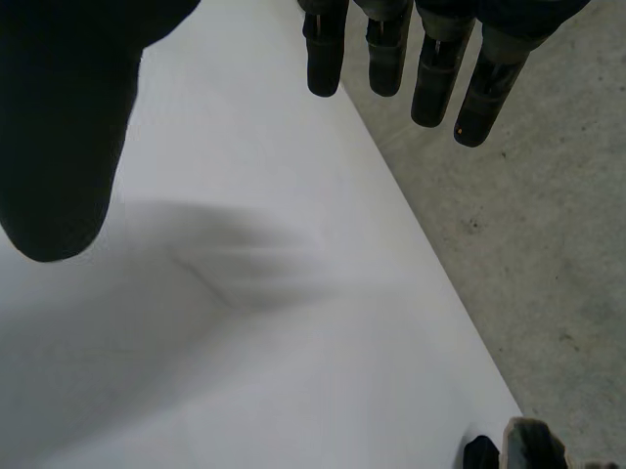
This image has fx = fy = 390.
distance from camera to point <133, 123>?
~23.8 centimeters

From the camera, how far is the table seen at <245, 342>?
~21.7 centimeters

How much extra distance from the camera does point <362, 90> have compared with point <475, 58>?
~11.3 centimeters

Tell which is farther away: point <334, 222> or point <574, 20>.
point <574, 20>

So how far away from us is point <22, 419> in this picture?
~12.6 centimeters

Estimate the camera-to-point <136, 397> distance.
~15.7 centimeters

